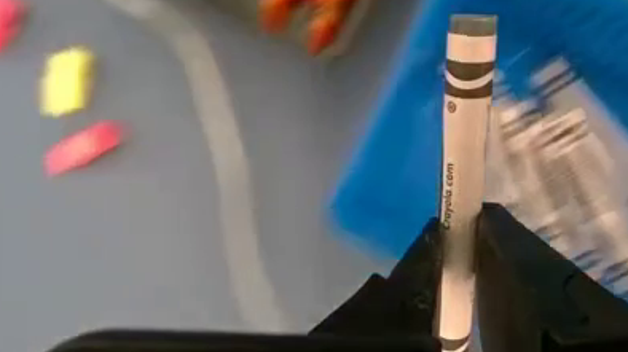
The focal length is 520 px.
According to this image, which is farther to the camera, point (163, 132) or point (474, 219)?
point (163, 132)

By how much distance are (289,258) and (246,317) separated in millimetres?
28

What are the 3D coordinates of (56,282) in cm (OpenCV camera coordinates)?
(-9.8, 4.1, 21.7)

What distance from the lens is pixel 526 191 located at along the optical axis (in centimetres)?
19.8

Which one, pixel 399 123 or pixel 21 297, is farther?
pixel 21 297

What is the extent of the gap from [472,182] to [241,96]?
0.469 feet

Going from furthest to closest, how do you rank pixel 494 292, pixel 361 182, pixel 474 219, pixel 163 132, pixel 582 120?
pixel 163 132
pixel 582 120
pixel 361 182
pixel 474 219
pixel 494 292

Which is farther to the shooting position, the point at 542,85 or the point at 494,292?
the point at 542,85

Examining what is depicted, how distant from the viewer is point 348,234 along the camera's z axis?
155 millimetres

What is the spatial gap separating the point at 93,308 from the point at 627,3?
225 mm

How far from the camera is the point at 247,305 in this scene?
21.1 centimetres

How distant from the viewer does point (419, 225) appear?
0.207 m

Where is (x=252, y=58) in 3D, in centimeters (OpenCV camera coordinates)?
(-2.5, -5.0, 22.1)

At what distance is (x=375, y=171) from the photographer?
0.170 metres

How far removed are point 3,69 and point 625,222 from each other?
26.2 cm

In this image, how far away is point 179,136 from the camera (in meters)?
0.220

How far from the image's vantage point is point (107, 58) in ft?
0.741

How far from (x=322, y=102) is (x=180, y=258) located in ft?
0.276

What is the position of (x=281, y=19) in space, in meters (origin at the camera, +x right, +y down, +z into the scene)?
(-0.013, -0.066, 0.219)

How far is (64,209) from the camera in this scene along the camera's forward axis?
220 millimetres

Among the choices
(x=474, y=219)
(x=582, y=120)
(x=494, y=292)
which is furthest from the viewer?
(x=582, y=120)

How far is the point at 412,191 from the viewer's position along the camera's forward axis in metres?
0.209

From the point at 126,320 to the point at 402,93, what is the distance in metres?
0.139
